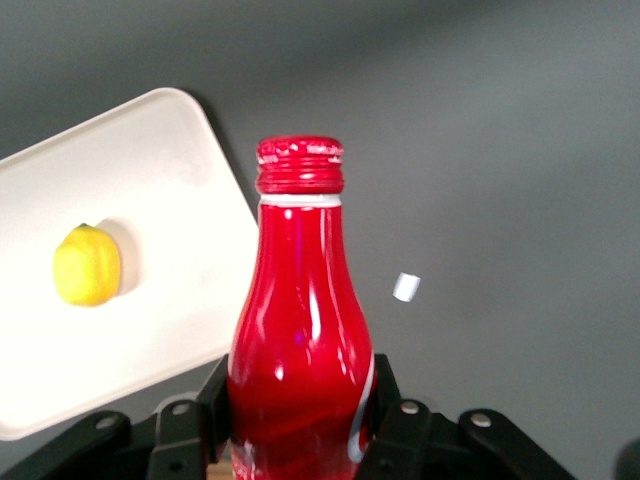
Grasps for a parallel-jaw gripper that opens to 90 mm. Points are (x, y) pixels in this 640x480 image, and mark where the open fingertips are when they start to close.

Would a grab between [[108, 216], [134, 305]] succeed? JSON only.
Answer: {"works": false, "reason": "slips"}

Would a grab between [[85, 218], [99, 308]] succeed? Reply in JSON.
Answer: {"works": true}

